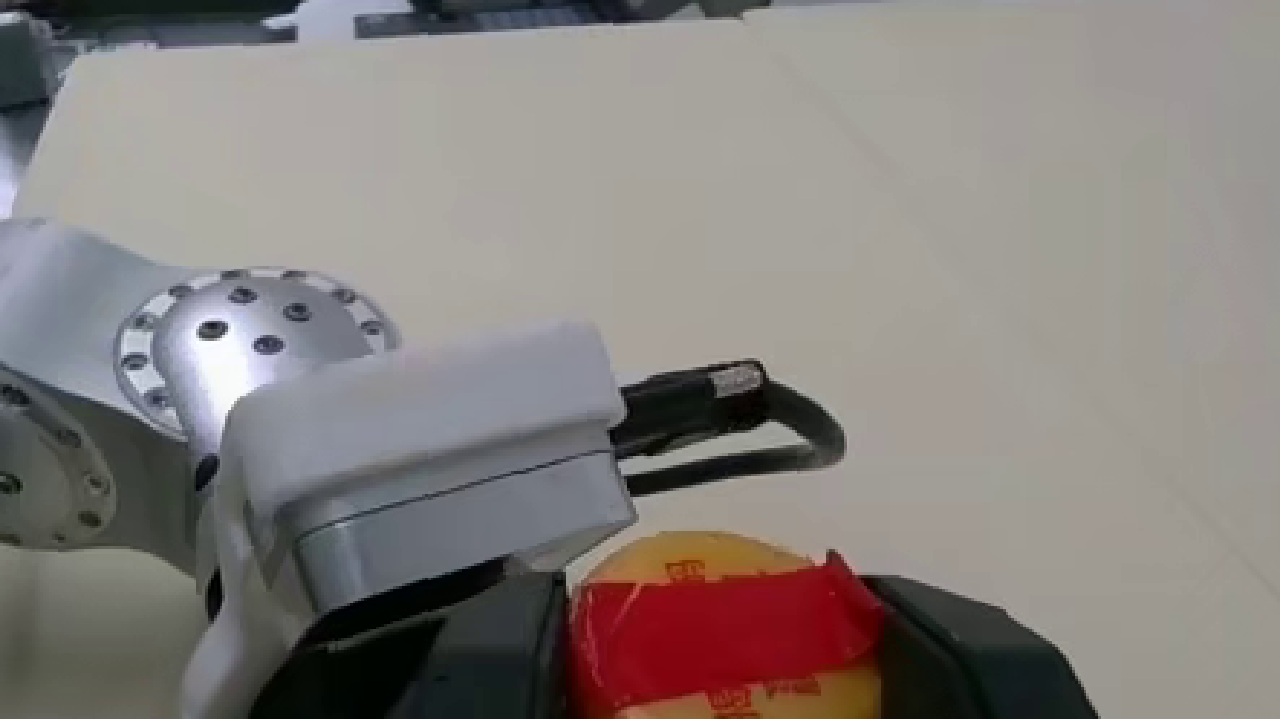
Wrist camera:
How long is the red strip at [648, 639] at its longest point? Reply in plain English. Roughly 2.5 cm.
distance camera the red strip at [648, 639]
Reply in plain English. It's roughly 9.0 cm from the lens.
